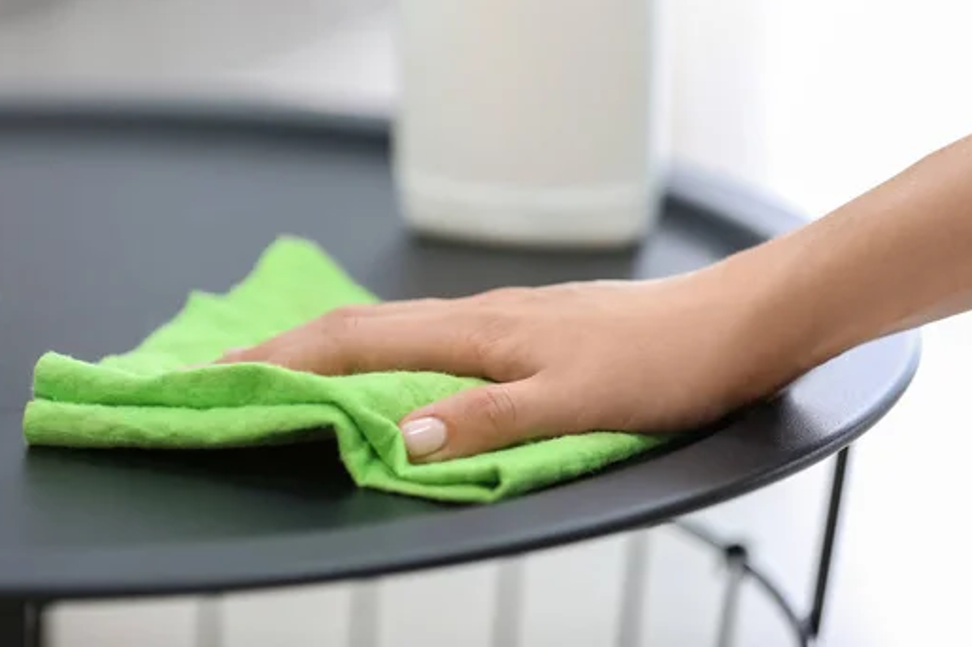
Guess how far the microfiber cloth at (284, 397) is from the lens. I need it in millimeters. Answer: 672 mm
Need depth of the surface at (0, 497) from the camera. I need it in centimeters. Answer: 66.5 cm
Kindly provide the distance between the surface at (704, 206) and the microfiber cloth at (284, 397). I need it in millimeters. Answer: 348 mm
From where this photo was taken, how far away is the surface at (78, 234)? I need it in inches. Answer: 36.0 in
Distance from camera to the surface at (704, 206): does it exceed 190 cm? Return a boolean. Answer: false
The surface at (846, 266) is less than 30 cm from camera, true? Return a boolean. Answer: false
